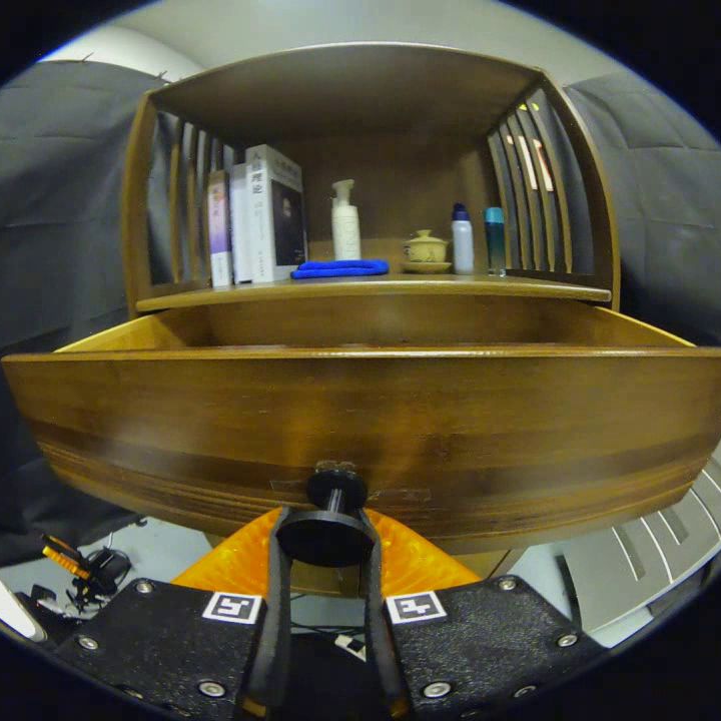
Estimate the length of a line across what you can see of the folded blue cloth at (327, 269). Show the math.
Physical size ≈ 14.3 cm
Opposite edges: (294, 271), (388, 266)
Size in the image = √((388 − 294)² + (271 − 266)²) = 94 px
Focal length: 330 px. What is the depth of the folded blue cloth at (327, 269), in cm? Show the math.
Distance from the camera = focal length × physical size ÷ size in the image = 330 × 14.3 ÷ 94 = 50.2 cm
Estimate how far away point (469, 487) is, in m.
0.127
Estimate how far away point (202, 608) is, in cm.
5.6
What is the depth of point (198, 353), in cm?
12.2
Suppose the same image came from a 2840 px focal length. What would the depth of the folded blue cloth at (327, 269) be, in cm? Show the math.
Distance from the camera = focal length × physical size ÷ size in the image = 2840 × 14.3 ÷ 94 = 432.0 cm
